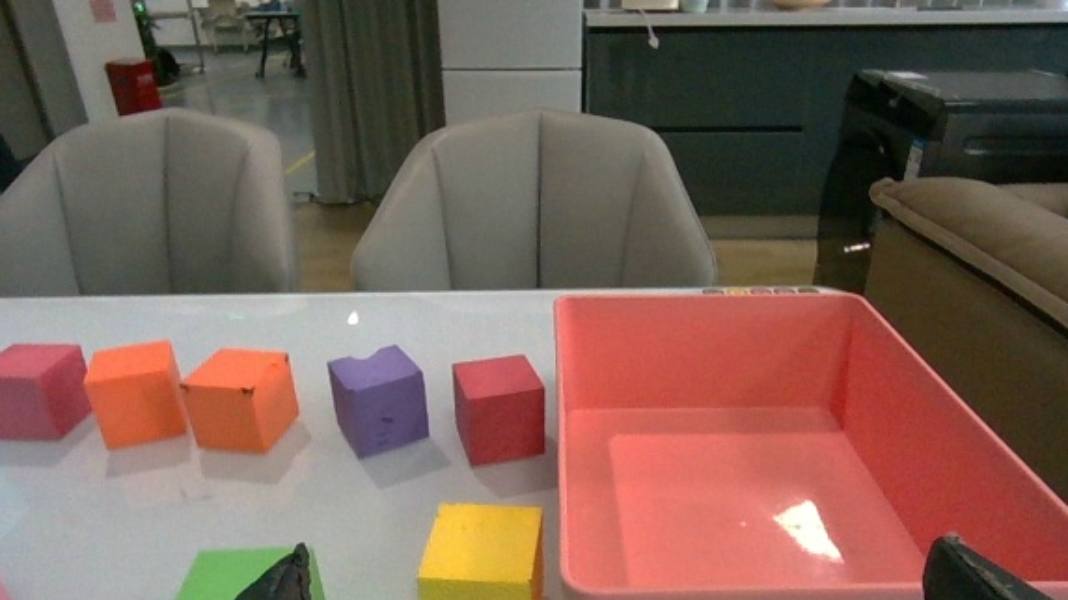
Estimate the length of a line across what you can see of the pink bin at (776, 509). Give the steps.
True span ≈ 28.8 cm
Endpoints: (559, 513), (1062, 504)
Apparent span = √((1062 - 559)² + (513 - 504)²) = 503 px
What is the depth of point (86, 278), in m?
1.071
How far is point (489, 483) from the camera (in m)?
0.553
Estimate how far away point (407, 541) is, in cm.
49.9
